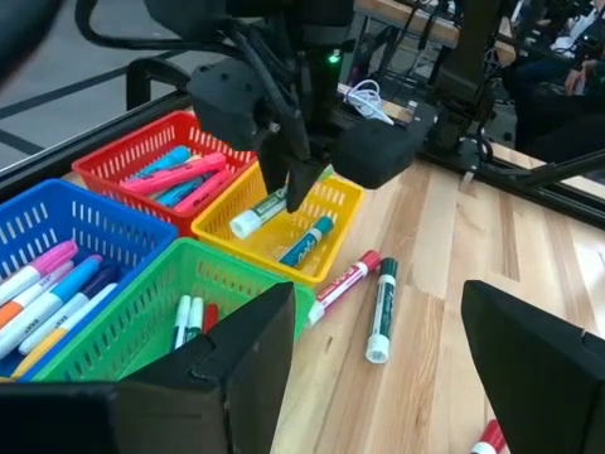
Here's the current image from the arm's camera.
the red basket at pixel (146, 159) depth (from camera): 44.2cm
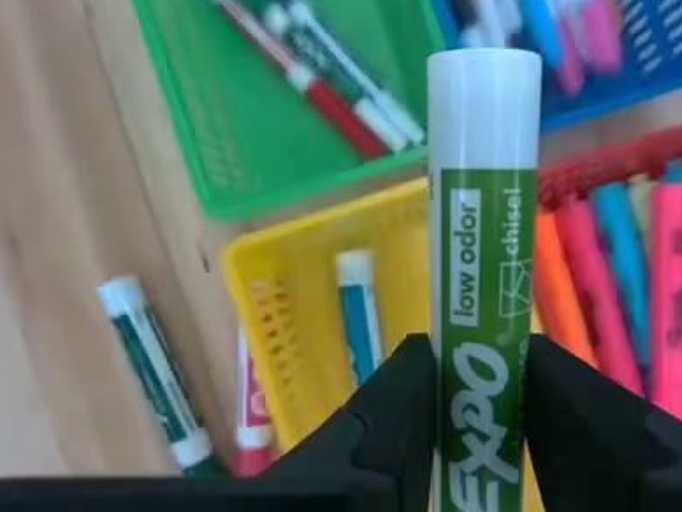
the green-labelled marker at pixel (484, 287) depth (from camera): 8.5cm
